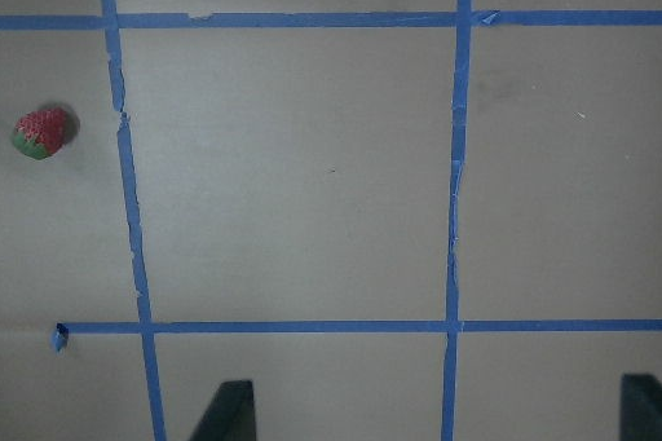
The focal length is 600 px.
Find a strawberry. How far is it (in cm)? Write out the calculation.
Pixel: (40, 131)
Edges: (33, 158), (43, 110)
Size in pixels = √((43 - 33)² + (158 - 110)²) = 49 px
True size ≈ 3.4 cm
Distance from the camera = focal length × true size / size in pixels = 600 × 3.4 / 49 = 41.6 cm
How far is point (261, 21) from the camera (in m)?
0.41
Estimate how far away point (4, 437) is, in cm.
50.6
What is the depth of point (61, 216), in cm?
45.0
